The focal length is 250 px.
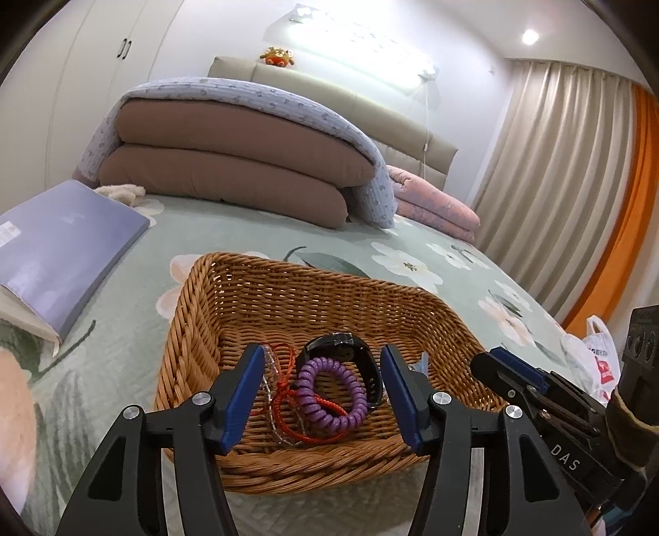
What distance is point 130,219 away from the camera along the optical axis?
28.4 cm

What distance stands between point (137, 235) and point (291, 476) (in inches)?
13.86

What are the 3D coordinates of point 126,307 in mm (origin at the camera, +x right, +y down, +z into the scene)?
(-194, 24, 194)

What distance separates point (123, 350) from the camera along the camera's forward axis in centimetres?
15.8

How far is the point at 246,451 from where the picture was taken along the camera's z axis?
0.438 ft

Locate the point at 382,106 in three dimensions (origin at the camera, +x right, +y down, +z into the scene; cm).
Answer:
(39.9, -120.8, 141.0)

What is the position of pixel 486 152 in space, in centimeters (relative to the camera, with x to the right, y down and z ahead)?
(152.8, -122.7, 181.2)

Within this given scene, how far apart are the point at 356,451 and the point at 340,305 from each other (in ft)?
0.552

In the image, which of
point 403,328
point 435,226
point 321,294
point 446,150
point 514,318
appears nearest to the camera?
point 321,294

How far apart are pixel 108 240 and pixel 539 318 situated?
3.891 feet

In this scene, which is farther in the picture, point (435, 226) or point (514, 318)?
point (435, 226)

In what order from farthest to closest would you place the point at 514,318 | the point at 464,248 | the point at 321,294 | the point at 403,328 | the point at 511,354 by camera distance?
the point at 464,248 > the point at 514,318 > the point at 403,328 > the point at 321,294 > the point at 511,354

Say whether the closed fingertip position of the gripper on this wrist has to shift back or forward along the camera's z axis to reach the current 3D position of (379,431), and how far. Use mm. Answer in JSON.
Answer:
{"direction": "forward", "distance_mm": 48}

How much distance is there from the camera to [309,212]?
0.565m

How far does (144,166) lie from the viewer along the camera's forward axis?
0.389 metres

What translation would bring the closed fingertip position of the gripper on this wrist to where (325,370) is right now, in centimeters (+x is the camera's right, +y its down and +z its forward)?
(0.1, 2.5, 3.3)

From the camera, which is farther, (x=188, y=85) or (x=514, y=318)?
(x=514, y=318)

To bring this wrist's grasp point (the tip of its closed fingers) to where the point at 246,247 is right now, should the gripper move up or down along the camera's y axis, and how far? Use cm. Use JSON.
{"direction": "up", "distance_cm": 8.9}

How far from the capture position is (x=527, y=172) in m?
1.362

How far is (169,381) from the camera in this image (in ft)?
0.331

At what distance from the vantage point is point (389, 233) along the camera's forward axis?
0.773 metres

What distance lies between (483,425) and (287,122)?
22.93 inches

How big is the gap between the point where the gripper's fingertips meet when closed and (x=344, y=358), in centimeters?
6.1

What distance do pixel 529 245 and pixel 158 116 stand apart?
2102 millimetres

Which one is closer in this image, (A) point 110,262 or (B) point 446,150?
(A) point 110,262

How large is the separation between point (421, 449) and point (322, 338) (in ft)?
0.393

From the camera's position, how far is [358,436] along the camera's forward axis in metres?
0.170
